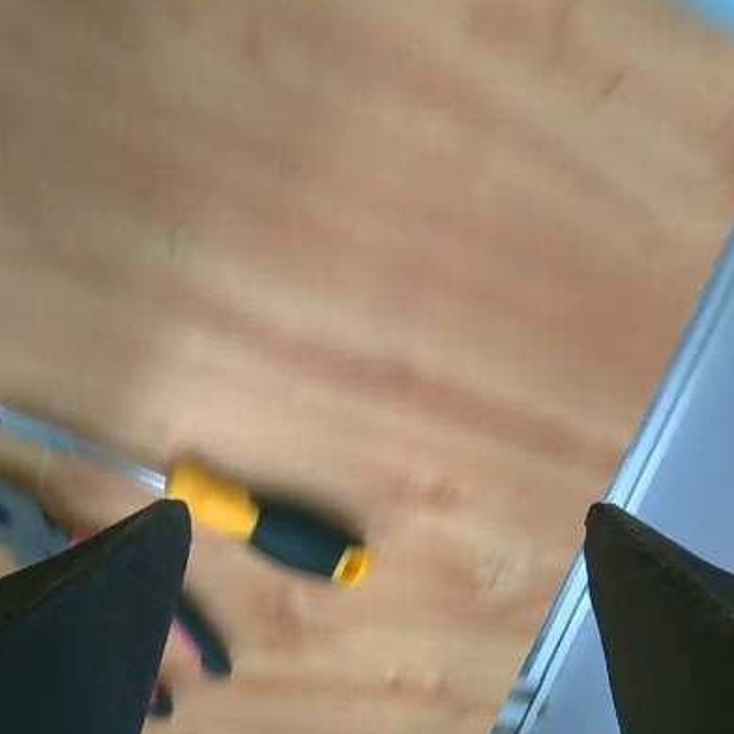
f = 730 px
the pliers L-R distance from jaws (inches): left by 6.7
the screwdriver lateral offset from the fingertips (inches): left by 2.2
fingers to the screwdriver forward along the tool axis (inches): 4.0
